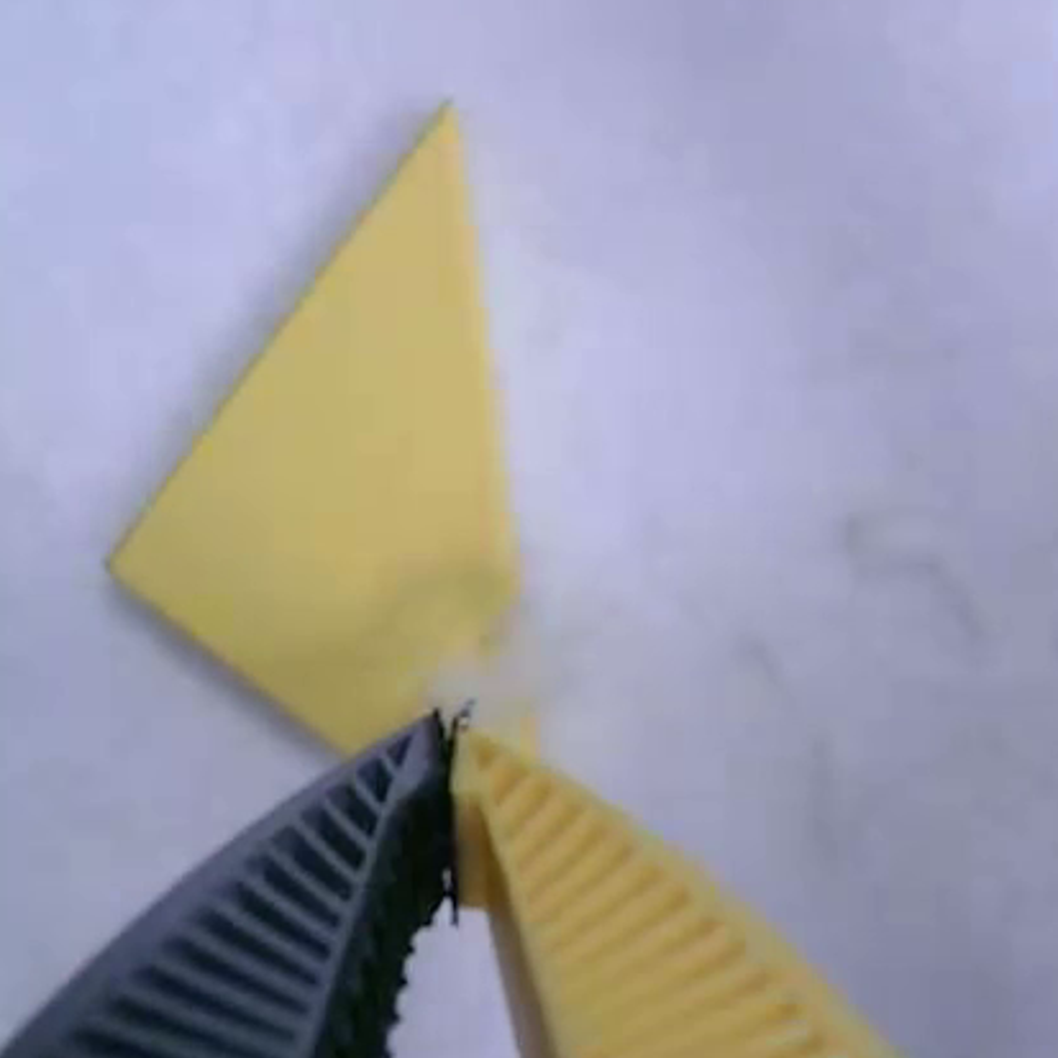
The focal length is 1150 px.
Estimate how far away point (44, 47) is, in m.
0.14
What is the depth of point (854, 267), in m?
0.14
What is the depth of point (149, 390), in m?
0.14
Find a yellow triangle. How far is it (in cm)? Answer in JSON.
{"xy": [324, 541], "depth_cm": 14.1}
